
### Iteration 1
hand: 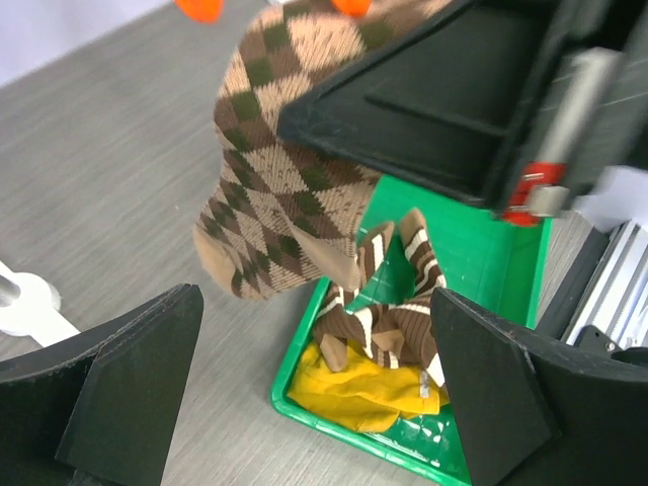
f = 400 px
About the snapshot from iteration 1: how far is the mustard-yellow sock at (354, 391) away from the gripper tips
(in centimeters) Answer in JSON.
{"result_cm": 29.2}

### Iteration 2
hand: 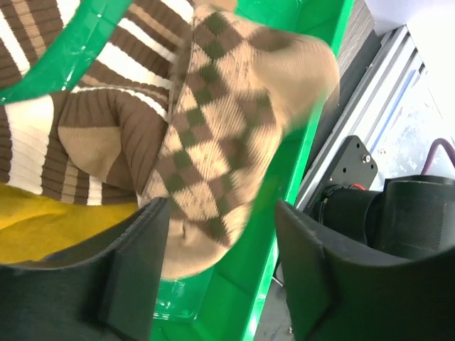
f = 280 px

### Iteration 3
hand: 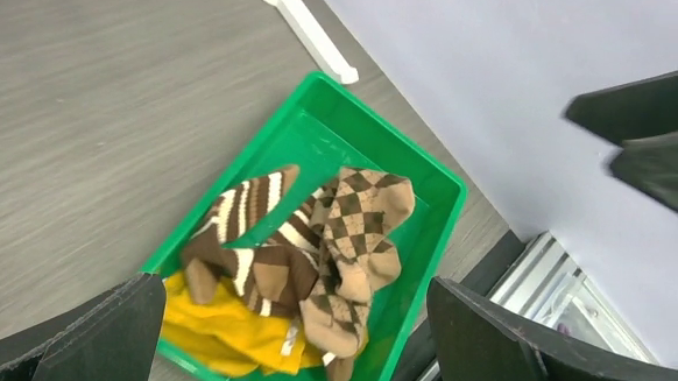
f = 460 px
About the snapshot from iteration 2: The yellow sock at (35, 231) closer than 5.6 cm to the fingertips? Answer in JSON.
{"result": false}
